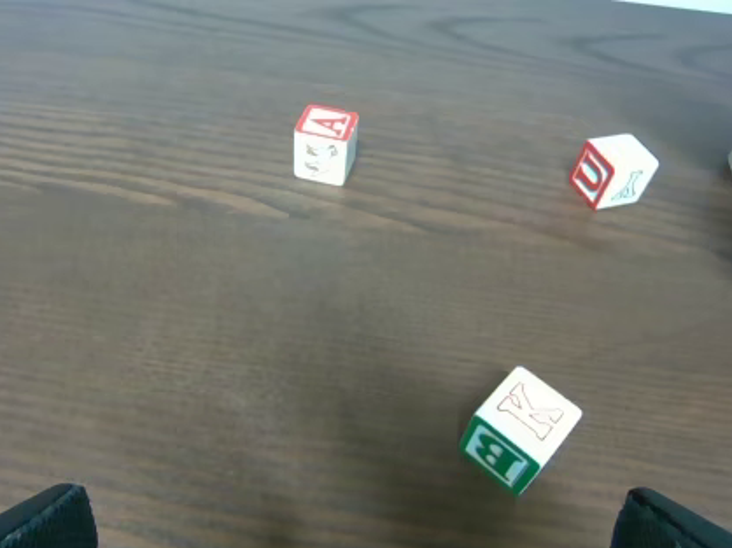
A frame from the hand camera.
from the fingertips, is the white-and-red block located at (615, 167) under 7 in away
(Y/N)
N.

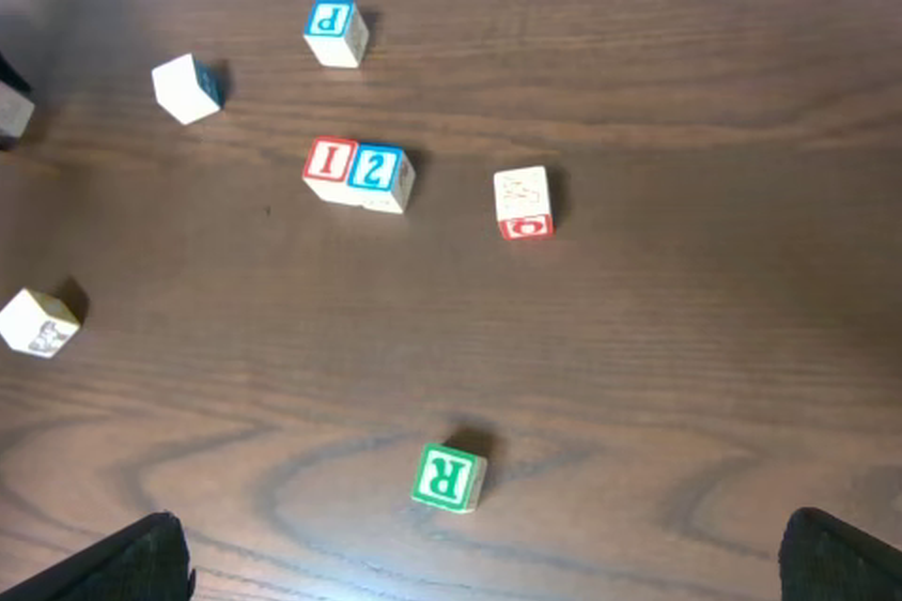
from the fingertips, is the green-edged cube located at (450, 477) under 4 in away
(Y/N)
N.

